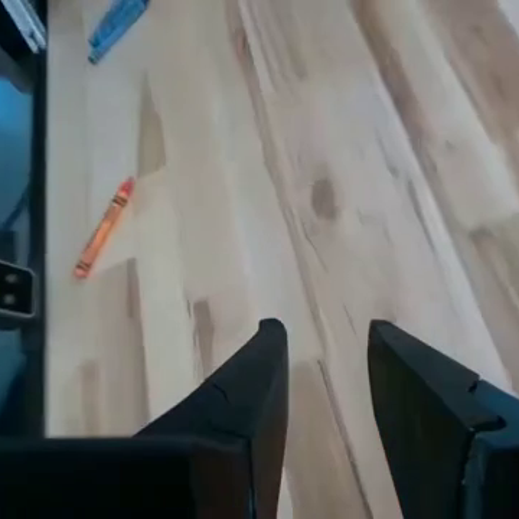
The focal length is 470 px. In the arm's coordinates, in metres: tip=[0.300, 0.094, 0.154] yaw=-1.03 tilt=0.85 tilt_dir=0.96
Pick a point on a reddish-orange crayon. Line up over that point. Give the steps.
Reddish-orange crayon: at (118, 202)
Where the gripper would land: (439, 402)
Error right in the picture ≈ -0.236 m
Error up in the picture ≈ 0.167 m
Picture right, in the arm's axes = (cos(yaw), sin(yaw)) = (cos(-1.03), sin(-1.03)) = (0.515, -0.857)
Picture up, in the arm's axes = (-sin(yaw), cos(yaw)) = (0.857, 0.515)
Move = error right × picture right + error up × picture up = -0.236 × (0.515, -0.857) + 0.167 × (0.857, 0.515) = (0.022, 0.288) m
Target = tip + move = (0.300, 0.094) + (0.022, 0.288) = (0.322, 0.382) m
Length of the move = √(0.022² + 0.288²) = 0.289 m
Lined up to begin with (within 0.02 m)? 0.289 ≥ 0.02, so no
